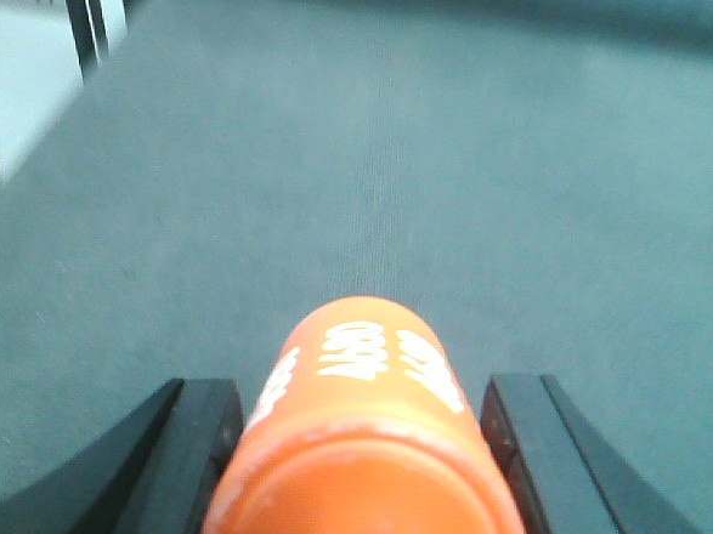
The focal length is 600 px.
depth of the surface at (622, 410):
0.384 m
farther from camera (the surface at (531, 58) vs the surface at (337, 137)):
the surface at (531, 58)
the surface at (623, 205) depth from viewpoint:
0.538 m
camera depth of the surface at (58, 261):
0.427 m
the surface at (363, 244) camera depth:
0.470 m
